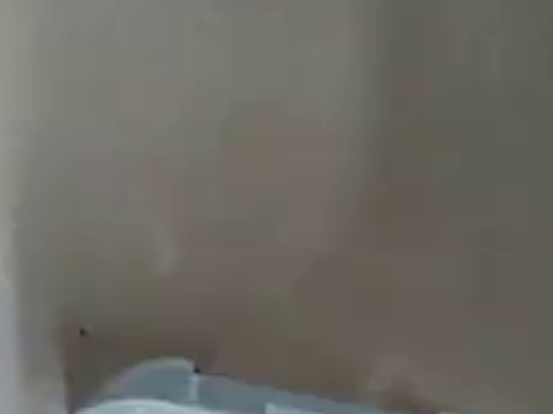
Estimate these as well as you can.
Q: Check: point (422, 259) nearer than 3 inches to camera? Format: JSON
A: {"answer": false}
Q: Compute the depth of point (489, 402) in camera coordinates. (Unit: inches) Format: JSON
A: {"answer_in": 7}
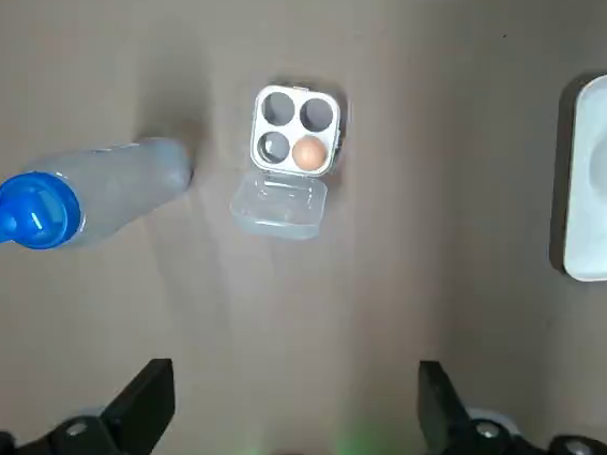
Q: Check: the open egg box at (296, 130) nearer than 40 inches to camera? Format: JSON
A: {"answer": true}
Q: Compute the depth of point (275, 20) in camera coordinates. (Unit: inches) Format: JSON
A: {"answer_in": 20}
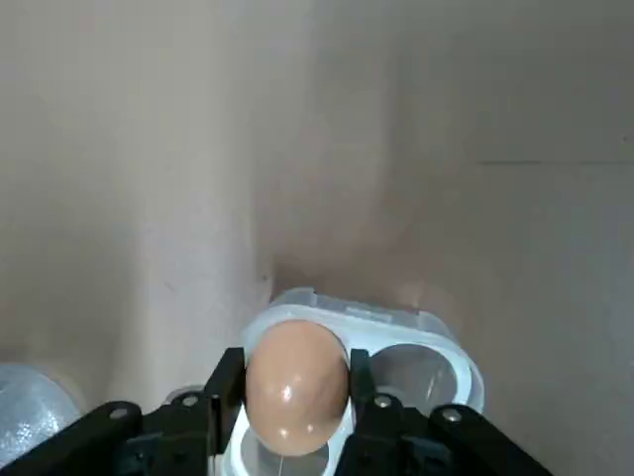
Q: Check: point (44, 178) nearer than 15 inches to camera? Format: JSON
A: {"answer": true}
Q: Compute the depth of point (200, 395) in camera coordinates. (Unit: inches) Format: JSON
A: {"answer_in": 4}
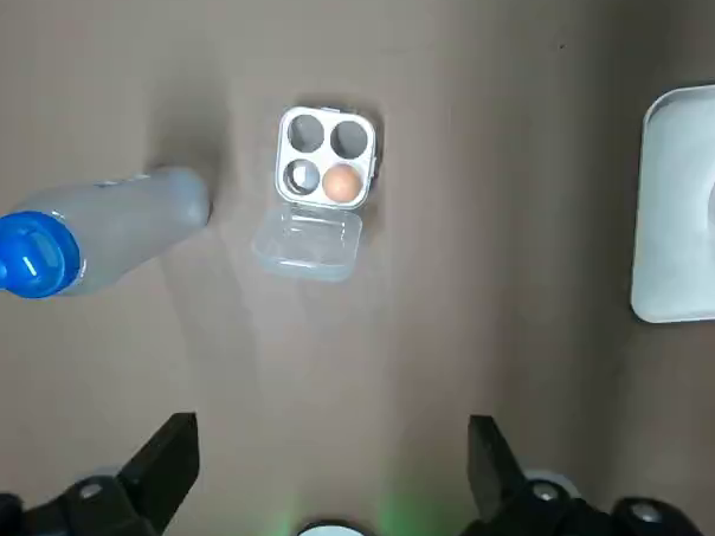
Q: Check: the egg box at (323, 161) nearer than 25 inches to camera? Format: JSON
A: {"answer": true}
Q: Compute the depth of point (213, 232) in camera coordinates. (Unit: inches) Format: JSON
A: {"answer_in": 22}
